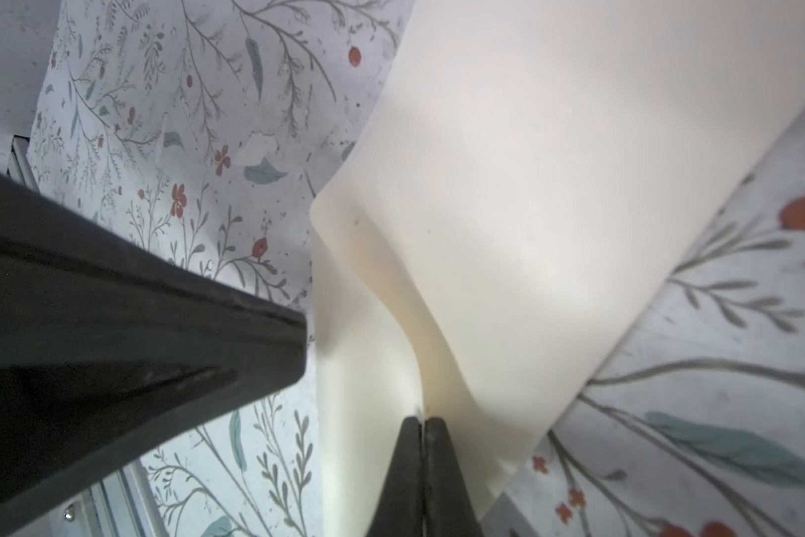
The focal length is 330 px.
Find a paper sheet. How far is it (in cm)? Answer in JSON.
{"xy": [593, 90], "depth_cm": 7.8}
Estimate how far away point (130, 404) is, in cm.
8.0
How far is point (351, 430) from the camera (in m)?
0.11
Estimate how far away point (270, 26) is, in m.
0.15
